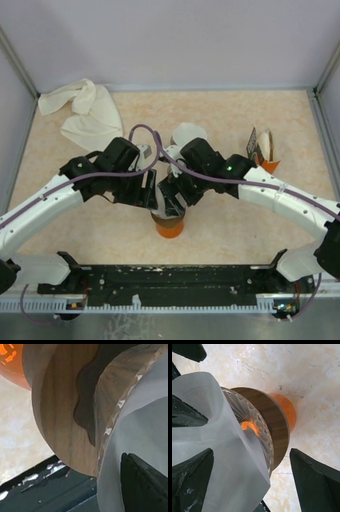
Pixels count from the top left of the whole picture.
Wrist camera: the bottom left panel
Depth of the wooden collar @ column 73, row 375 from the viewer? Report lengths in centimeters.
15.5 cm

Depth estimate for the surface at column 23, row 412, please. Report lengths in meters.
0.315 m

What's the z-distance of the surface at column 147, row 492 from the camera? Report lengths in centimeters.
11.5 cm

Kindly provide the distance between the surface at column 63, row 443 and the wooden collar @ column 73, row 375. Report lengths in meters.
0.033 m

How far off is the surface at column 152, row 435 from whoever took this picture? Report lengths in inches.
6.5 in

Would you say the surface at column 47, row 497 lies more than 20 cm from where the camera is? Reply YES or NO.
YES

